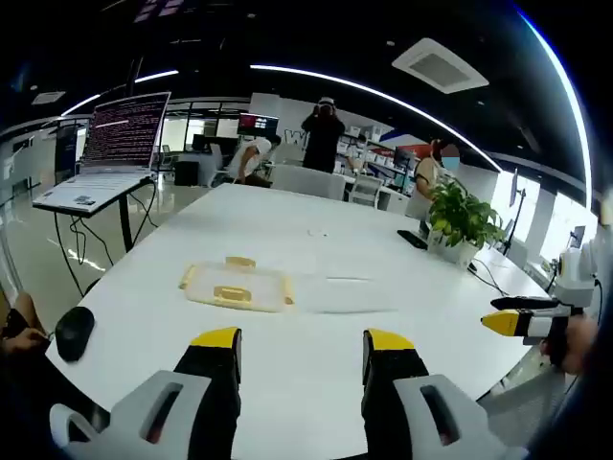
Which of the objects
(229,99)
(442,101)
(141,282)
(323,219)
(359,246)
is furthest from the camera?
(229,99)

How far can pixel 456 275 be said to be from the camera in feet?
1.841

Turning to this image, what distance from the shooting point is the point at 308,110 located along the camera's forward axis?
471.5 cm

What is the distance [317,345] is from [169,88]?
20.678ft

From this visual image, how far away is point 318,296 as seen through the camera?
367mm

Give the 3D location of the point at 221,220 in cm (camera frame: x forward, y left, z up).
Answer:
(59.9, 25.5, 5.1)

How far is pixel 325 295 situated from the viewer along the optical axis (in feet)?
1.224

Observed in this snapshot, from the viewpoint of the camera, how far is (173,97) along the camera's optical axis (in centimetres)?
365.6

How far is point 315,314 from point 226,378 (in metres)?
0.275

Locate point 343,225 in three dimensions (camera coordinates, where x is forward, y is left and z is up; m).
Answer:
(0.785, -0.158, 0.045)

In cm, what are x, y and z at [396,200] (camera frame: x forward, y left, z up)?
(324.3, -162.3, 63.6)

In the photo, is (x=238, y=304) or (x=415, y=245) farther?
(x=415, y=245)

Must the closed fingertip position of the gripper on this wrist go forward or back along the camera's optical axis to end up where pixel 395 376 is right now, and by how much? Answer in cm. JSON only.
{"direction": "back", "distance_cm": 6.4}

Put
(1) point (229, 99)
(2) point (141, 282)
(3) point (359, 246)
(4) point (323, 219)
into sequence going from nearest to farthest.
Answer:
(2) point (141, 282) < (3) point (359, 246) < (4) point (323, 219) < (1) point (229, 99)

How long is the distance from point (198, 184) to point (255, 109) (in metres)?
2.551

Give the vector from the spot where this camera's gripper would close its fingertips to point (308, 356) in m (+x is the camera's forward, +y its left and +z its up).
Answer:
(0.117, -0.010, -0.110)

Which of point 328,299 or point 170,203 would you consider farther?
point 170,203

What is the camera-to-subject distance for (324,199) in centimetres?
114.9

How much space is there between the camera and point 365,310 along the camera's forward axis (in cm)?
34.8

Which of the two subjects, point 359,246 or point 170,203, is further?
point 170,203

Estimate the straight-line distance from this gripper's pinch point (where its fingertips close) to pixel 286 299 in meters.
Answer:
0.224

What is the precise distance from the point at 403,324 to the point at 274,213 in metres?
0.589

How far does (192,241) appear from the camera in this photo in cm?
45.1

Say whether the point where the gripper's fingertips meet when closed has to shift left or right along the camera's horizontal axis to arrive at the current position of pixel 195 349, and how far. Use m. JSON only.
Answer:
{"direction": "left", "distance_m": 0.047}

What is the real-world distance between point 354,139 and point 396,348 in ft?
18.620

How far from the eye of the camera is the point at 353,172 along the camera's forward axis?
14.391 ft

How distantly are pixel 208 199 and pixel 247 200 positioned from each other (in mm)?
172
